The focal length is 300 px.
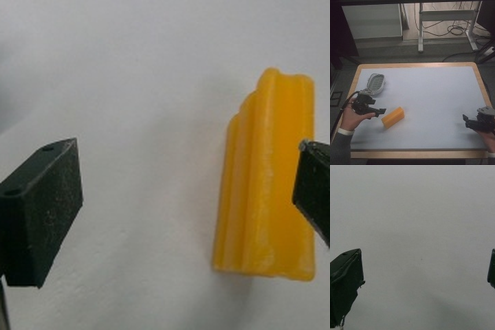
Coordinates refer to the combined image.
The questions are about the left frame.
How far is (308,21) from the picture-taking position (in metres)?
0.267

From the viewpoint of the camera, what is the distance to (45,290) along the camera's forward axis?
176mm

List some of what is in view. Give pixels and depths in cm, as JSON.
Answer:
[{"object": "yellow block", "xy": [268, 186], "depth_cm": 13.9}]

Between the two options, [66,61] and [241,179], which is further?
[66,61]

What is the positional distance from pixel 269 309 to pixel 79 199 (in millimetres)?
147

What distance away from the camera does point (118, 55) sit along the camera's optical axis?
237 millimetres

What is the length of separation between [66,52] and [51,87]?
3.3cm

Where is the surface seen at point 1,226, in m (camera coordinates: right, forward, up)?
(-0.039, 0.072, -0.015)

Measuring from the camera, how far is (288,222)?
0.134 meters

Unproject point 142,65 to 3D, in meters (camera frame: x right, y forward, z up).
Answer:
(-0.018, 0.236, 0.079)

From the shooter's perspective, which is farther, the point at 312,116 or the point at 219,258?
the point at 219,258

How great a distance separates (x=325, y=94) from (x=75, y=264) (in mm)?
231

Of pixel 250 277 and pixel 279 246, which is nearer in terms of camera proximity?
pixel 279 246

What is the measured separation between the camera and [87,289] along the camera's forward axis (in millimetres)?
178

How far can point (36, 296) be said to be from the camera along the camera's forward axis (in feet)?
0.574

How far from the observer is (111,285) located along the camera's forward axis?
0.592 ft

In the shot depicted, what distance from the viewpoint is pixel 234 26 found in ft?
0.845

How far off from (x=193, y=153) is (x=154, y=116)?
40 mm
